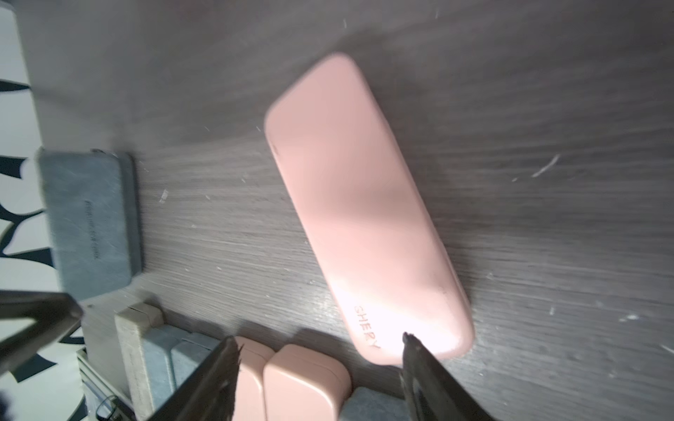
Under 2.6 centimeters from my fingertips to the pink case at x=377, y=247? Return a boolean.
False
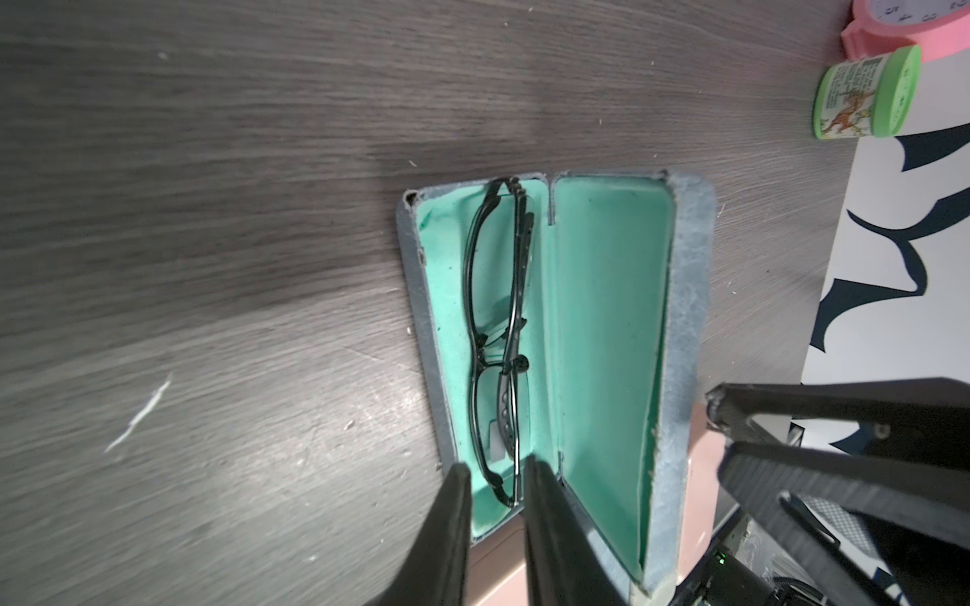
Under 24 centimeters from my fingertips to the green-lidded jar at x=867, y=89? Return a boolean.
False
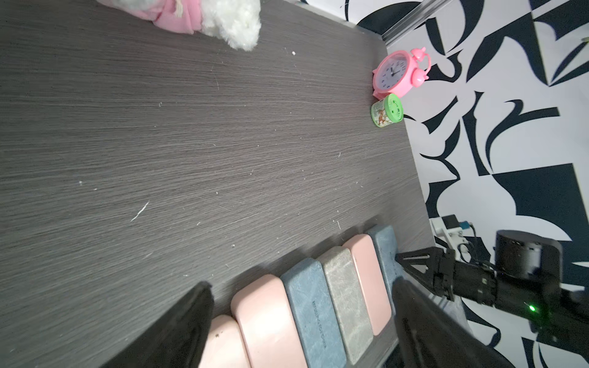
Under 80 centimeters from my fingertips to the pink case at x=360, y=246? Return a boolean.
True
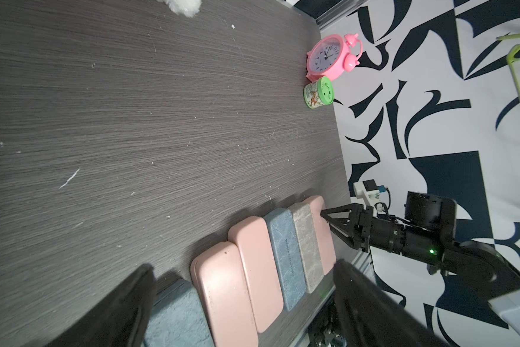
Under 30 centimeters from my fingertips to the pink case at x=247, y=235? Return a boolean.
True
